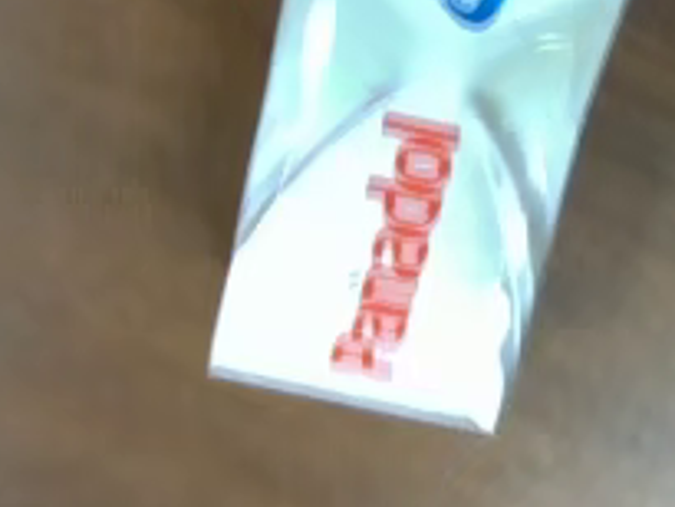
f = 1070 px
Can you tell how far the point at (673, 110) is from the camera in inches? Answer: About 7.1 in
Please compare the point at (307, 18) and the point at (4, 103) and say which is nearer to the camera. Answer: The point at (307, 18)
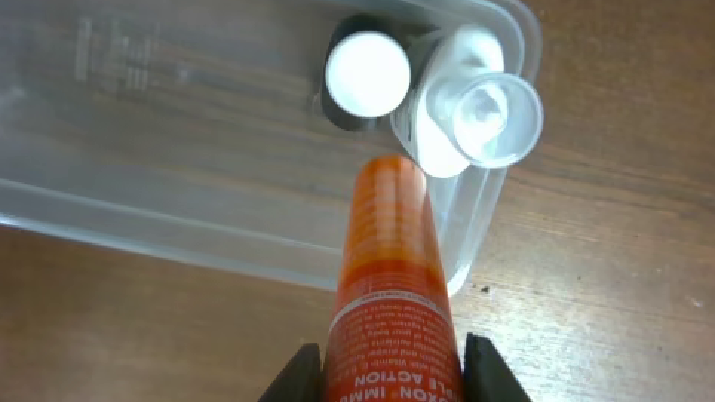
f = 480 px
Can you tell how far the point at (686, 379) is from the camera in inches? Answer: About 13.9 in
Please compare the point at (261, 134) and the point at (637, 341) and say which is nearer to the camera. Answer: The point at (261, 134)
